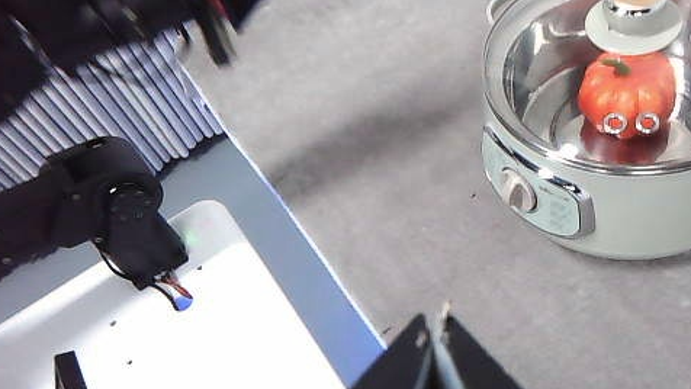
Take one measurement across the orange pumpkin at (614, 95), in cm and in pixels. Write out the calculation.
Real size ≈ 7.7 cm
Edge pixels: (578, 95), (674, 95)
Size in pixels = 674 - 578 = 96 px
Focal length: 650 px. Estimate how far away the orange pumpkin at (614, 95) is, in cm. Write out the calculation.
Depth = focal length * real size / size in pixels = 650 * 7.7 / 96 = 52.1 cm
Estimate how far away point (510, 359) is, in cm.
53.7
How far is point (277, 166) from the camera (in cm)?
70.6
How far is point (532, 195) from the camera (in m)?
0.512
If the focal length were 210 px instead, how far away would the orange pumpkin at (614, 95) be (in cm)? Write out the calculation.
Depth = focal length * real size / size in pixels = 210 * 7.7 / 96 = 16.8 cm
